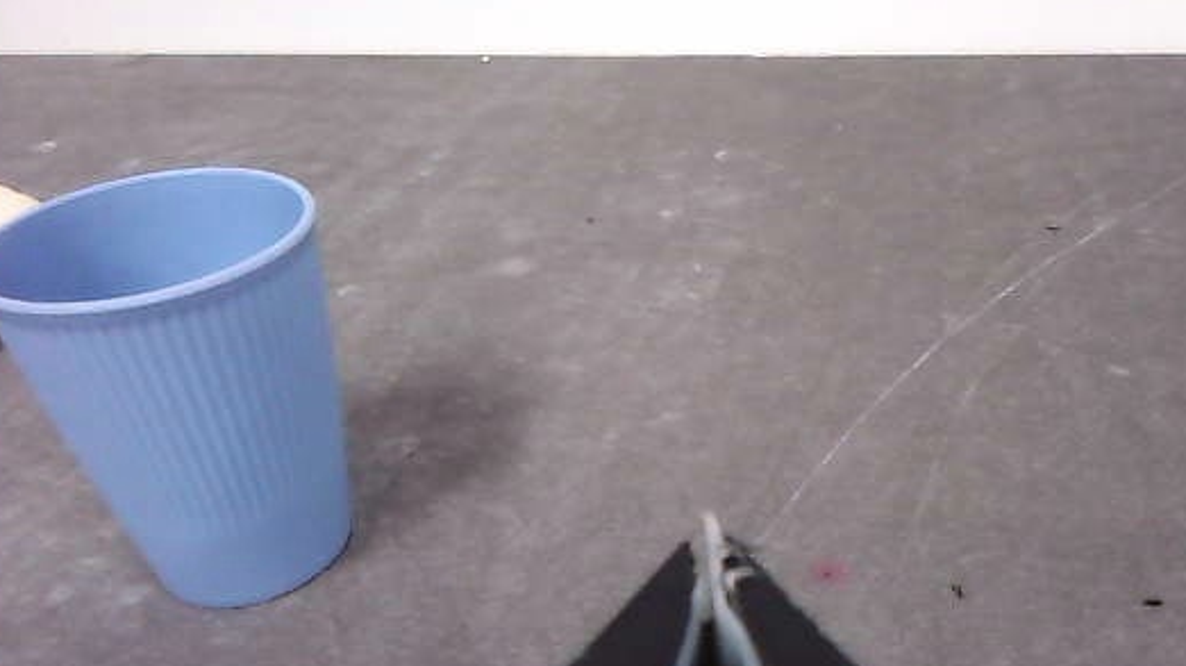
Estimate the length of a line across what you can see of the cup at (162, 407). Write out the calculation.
Real size ≈ 12.0 cm
Edge pixels: (132, 175), (189, 603)
Apparent size = √((189 − 132)² + (603 − 175)²) = 432 px
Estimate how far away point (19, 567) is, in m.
0.308
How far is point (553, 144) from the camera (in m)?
0.592
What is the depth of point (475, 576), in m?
0.299
